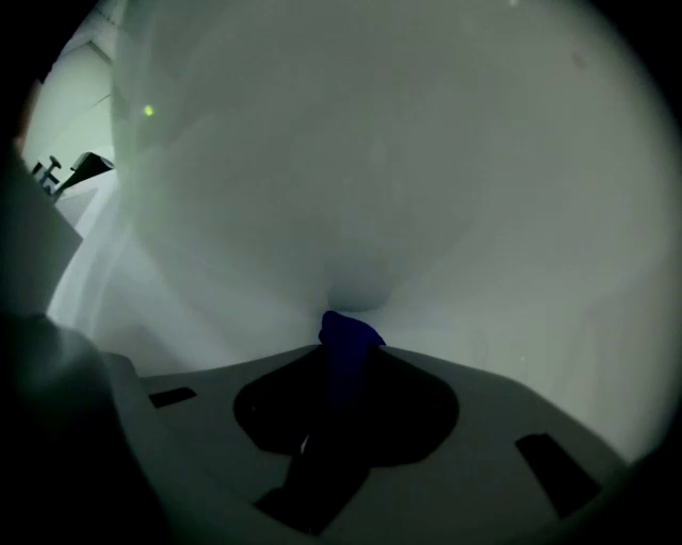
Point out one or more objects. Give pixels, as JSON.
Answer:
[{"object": "white inner wall", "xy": [363, 191]}, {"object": "dark blue cloth", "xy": [347, 335]}]

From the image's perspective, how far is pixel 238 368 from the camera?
50mm
